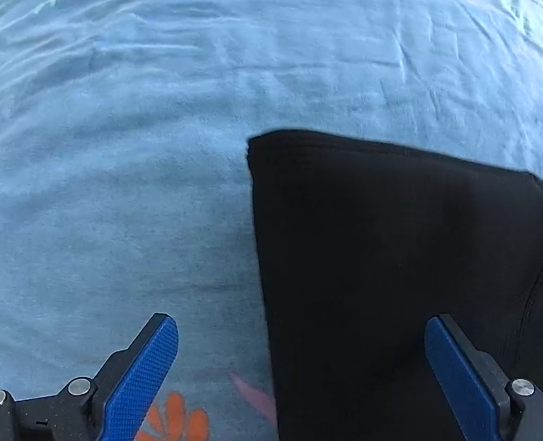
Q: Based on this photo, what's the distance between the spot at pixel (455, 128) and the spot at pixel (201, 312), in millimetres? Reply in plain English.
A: The straight-line distance between the spot at pixel (455, 128) and the spot at pixel (201, 312) is 196 mm.
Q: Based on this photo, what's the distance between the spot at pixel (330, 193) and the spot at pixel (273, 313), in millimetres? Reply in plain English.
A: The straight-line distance between the spot at pixel (330, 193) and the spot at pixel (273, 313) is 53 mm.
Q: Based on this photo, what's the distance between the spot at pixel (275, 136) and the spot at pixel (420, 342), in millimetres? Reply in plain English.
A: The straight-line distance between the spot at pixel (275, 136) and the spot at pixel (420, 342) is 103 mm.
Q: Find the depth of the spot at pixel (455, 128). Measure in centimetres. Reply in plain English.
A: The spot at pixel (455, 128) has a depth from the camera of 19.4 cm.
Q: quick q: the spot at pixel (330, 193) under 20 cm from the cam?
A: Yes.
